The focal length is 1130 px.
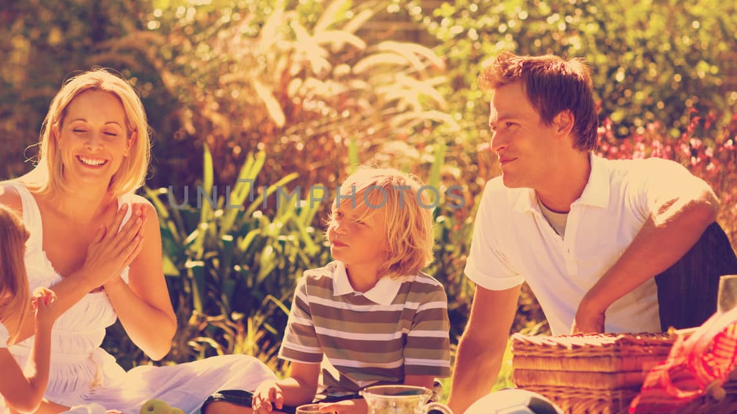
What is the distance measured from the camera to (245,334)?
5.67 meters

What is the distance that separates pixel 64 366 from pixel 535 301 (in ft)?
8.37

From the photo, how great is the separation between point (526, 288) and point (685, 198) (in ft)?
7.36

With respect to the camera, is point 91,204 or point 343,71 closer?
point 91,204

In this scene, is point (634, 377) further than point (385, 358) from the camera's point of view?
No

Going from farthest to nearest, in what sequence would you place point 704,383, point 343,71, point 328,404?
point 343,71
point 328,404
point 704,383

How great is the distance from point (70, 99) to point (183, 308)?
6.08 ft

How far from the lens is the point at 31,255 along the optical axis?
394 centimetres

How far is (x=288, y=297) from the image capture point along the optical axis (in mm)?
5680

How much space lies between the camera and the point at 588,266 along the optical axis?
377 centimetres

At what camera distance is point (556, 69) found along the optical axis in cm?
382

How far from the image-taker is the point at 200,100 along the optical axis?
722 centimetres

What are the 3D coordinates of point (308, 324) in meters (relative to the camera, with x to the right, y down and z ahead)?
(-0.21, 0.41, 3.99)

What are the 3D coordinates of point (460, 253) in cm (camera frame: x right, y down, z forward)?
(48, 24, 594)

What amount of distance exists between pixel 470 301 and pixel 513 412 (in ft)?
8.85

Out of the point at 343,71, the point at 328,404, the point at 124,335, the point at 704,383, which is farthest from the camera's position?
the point at 343,71

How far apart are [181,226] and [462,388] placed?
2528mm

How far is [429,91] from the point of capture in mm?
6462

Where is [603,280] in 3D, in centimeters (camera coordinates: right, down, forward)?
(71, 22, 350)

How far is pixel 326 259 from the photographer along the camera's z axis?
5793 millimetres

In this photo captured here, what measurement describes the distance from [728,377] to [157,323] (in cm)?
200

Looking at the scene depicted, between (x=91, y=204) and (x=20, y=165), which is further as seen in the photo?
(x=20, y=165)

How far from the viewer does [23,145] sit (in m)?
7.60
